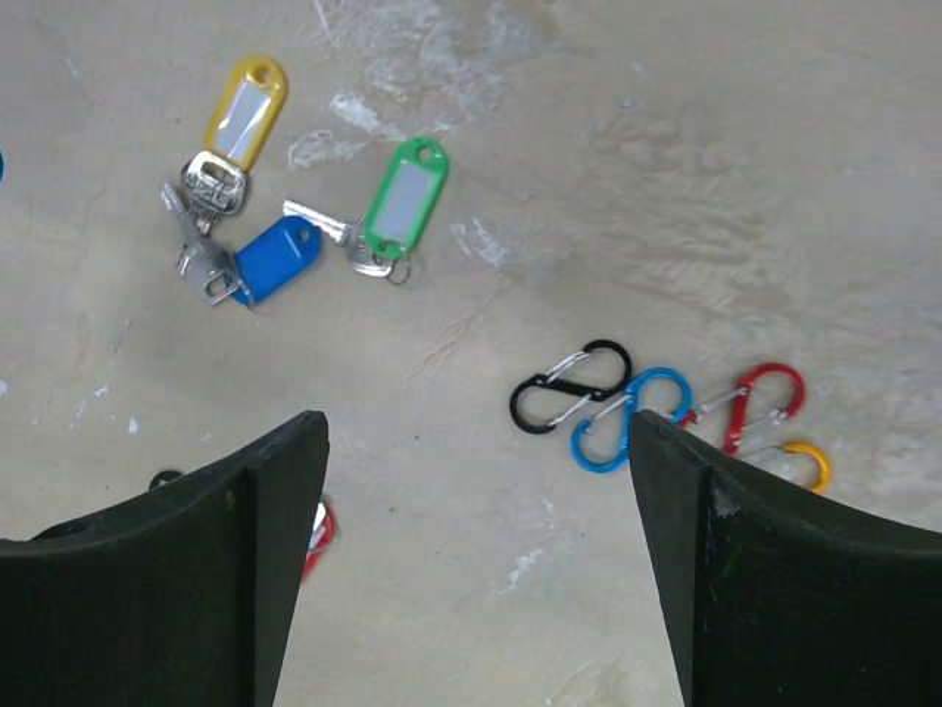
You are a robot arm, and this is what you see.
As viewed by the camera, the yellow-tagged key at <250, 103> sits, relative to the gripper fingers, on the left.
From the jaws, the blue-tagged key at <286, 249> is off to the left as seen in the photo.
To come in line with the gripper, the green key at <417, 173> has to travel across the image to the right.
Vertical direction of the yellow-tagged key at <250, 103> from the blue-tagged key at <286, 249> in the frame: up
